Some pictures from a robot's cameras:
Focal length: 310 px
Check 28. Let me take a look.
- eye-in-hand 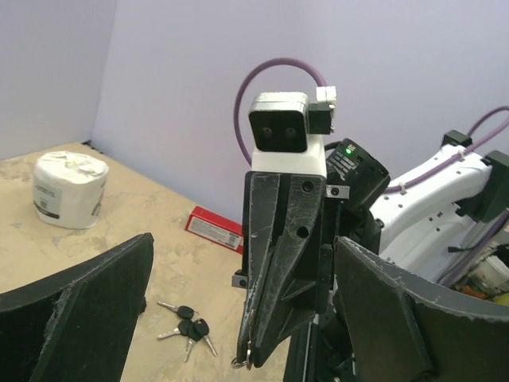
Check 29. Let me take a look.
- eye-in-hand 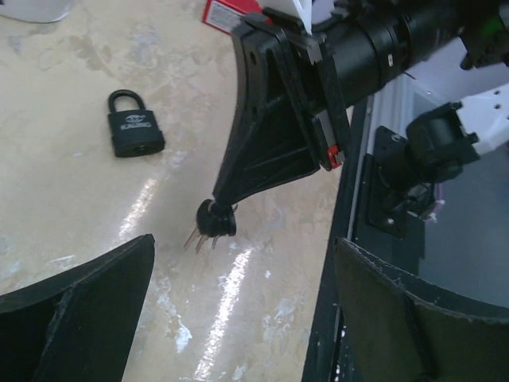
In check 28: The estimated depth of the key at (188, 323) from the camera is 0.502 m.
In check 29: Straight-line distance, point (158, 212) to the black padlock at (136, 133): 0.092 m.
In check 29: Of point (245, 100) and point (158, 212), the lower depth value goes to point (245, 100).
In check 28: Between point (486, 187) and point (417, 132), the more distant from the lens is point (417, 132).
